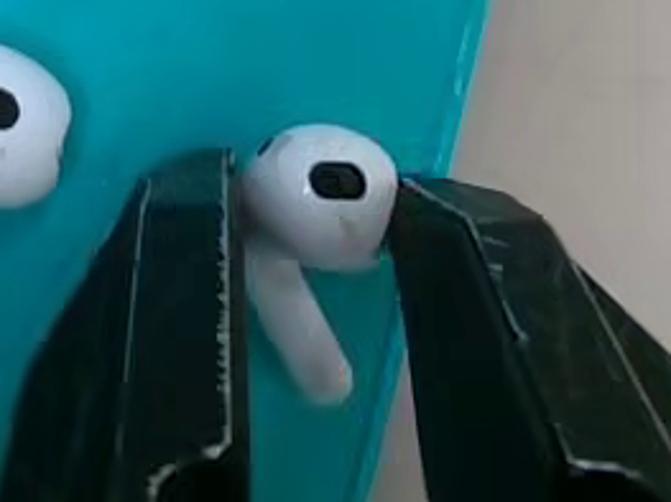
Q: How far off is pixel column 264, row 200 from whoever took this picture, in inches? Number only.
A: 3.8
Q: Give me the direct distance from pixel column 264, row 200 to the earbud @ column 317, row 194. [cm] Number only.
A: 0.5
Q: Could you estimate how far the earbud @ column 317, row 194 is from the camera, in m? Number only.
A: 0.095
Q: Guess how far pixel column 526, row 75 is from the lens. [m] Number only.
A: 0.116
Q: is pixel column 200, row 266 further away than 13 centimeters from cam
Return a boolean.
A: false
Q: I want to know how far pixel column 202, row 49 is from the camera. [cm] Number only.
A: 9.7
